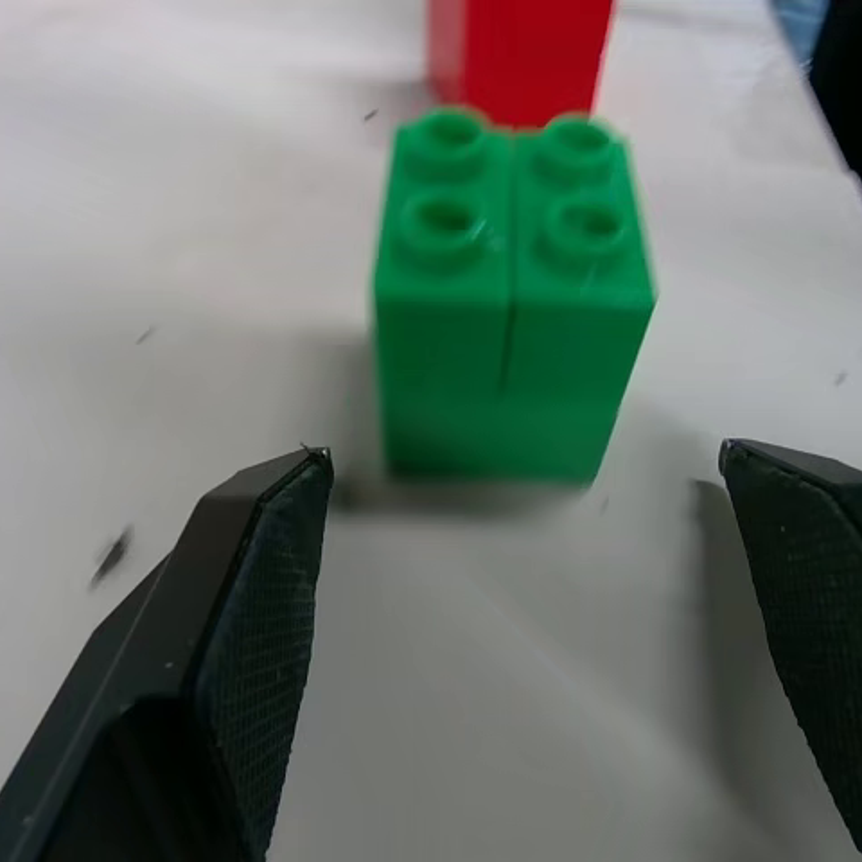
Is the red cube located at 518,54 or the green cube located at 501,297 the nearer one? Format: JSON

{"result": "green cube"}

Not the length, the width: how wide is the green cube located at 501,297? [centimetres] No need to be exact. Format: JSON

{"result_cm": 3}

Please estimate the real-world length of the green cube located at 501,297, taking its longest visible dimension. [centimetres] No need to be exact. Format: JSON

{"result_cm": 5}

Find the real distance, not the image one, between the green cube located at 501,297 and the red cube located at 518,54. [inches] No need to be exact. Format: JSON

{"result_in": 3}

